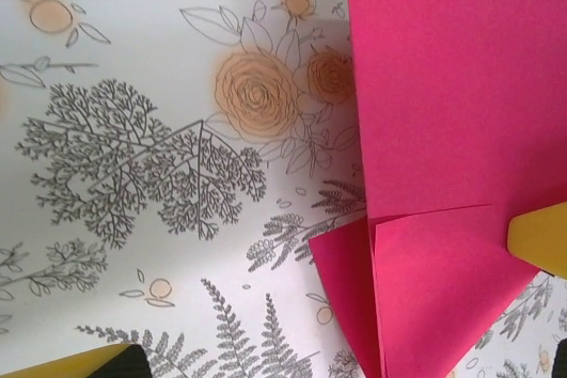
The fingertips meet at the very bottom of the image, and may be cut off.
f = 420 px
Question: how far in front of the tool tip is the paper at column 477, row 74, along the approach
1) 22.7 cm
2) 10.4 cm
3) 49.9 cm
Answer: 2

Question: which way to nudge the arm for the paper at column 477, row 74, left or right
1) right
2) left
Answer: 1

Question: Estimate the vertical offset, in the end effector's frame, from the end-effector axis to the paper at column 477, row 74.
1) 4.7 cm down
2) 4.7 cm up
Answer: 2

